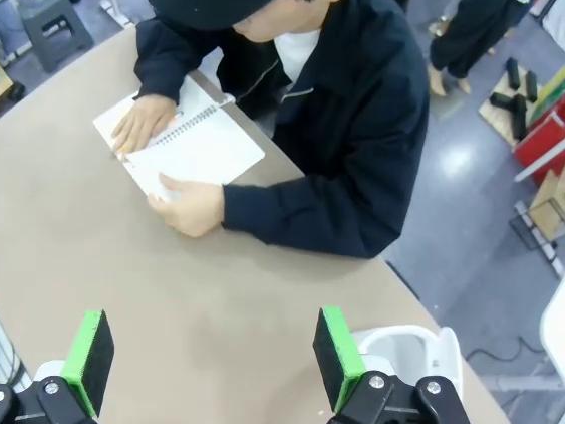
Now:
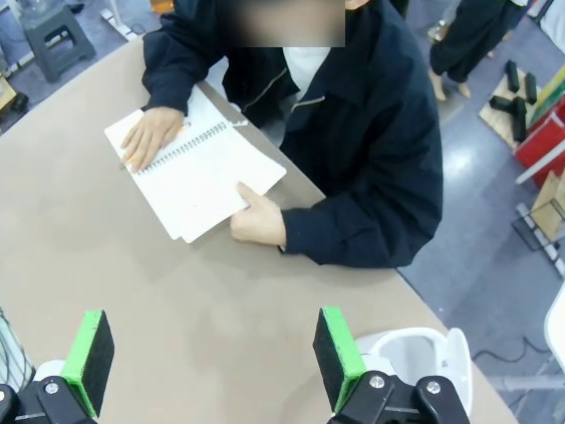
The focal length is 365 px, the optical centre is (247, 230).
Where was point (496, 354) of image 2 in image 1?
[491, 353]
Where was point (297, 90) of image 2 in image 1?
[289, 82]
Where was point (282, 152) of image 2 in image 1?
[275, 143]
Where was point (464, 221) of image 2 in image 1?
[461, 218]
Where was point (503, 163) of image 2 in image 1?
[502, 160]
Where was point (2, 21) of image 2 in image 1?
[1, 11]
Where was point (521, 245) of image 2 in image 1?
[518, 244]
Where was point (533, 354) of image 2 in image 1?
[528, 353]
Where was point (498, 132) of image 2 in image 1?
[497, 129]
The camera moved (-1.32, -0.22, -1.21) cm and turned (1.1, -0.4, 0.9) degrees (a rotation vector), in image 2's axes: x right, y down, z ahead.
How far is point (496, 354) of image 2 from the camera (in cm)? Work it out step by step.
In image 1: (491, 353)
Lens distortion: too large to triangulate
Estimated depth ≈ 129.5 cm
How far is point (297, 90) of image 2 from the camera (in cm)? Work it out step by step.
In image 1: (289, 82)
Lens distortion: too large to triangulate
Estimated depth ≈ 64.9 cm
